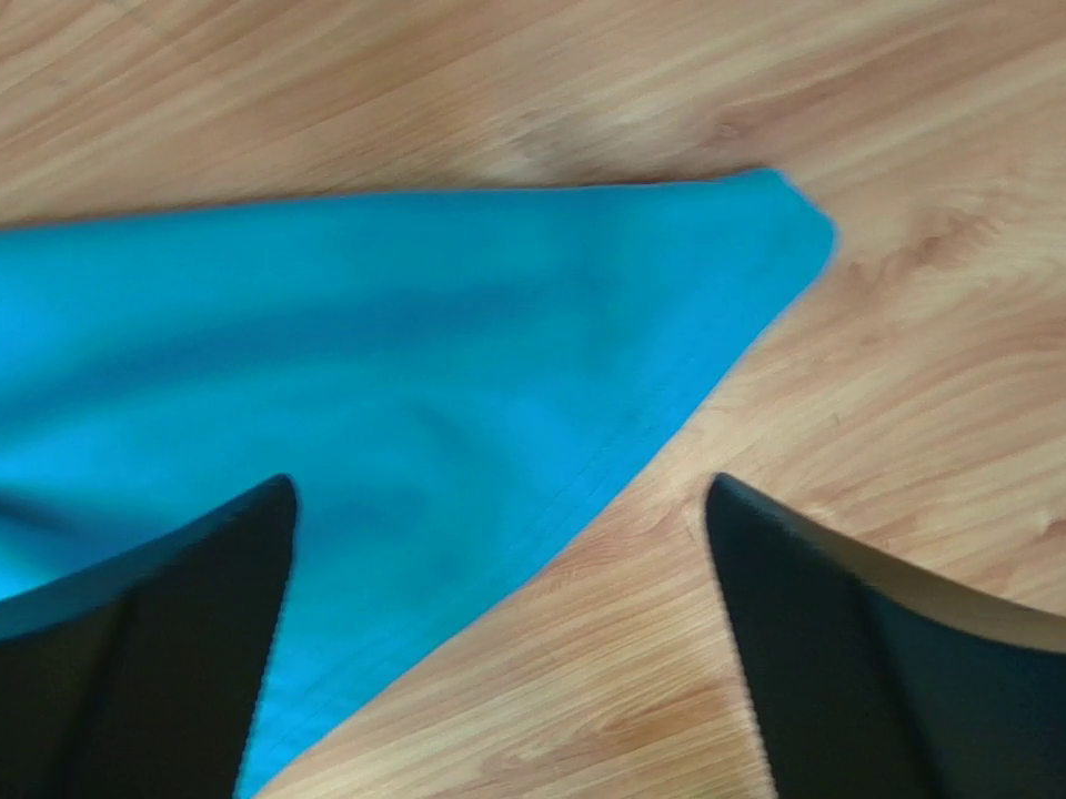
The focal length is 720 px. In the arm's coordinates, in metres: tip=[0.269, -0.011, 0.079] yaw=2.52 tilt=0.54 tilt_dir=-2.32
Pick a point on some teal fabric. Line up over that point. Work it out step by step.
Teal fabric: at (445, 351)
Where the gripper would land: (491, 380)
Gap right in the image ≈ -0.014 m
Gap up in the image ≈ 0.009 m
Image right, in the arm's axes = (cos(yaw), sin(yaw)) = (cos(2.52), sin(2.52)) = (-0.813, 0.582)
Image up, in the arm's axes = (-sin(yaw), cos(yaw)) = (-0.582, -0.813)
Move = gap right × image right + gap up × image up = -0.014 × (-0.813, 0.582) + 0.009 × (-0.582, -0.813) = (0.006, -0.015) m
Goal = tip + move = (0.269, -0.011) + (0.006, -0.015) = (0.275, -0.026) m
Distance to move = √(0.006² + (-0.015)²) = 0.016 m
Lined up already (within 0.02 m)? 0.016 < 0.02, so yes
